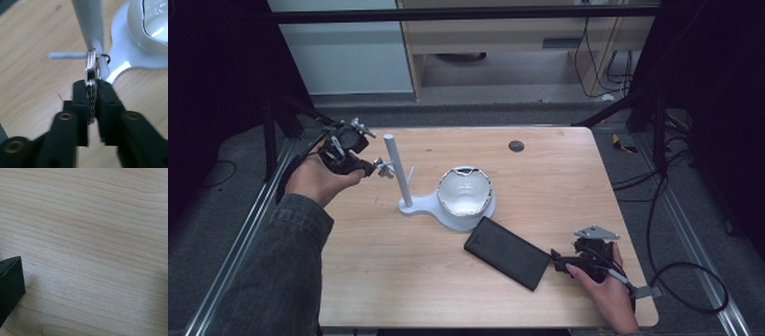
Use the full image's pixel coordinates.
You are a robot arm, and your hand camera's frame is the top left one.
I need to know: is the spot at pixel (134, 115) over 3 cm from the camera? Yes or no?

Yes.

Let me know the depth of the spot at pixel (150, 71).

About 31.2 cm.

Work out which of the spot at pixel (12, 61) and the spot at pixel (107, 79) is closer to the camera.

The spot at pixel (107, 79).

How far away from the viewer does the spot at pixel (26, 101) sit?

About 33.3 cm.

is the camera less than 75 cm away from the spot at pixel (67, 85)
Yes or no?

Yes.

